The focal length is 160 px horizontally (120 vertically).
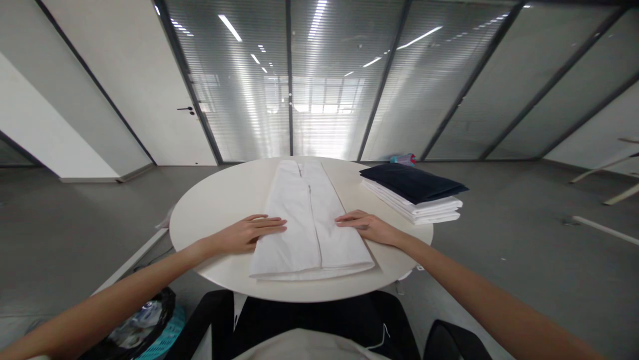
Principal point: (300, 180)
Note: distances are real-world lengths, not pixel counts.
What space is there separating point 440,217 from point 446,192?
0.311 ft

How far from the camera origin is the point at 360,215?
395 mm

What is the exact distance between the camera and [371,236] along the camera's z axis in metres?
0.346

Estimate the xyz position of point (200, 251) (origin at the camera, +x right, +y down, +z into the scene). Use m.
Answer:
(-0.196, 0.184, 0.310)

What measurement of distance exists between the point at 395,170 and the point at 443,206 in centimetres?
17.5

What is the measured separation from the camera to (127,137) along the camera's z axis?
211.5cm

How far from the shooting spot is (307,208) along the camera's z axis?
17.78 inches

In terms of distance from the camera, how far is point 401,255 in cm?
32.0

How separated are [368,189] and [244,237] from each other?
44.3 centimetres

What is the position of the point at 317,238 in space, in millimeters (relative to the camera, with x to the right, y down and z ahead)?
(38, 173, 357)

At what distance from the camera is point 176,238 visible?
38.4 centimetres

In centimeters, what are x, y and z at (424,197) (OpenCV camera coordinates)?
(30.7, 5.6, 39.1)

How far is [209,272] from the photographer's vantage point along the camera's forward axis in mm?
298

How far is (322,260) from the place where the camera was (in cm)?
30.3

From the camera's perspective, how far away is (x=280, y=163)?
2.530 ft
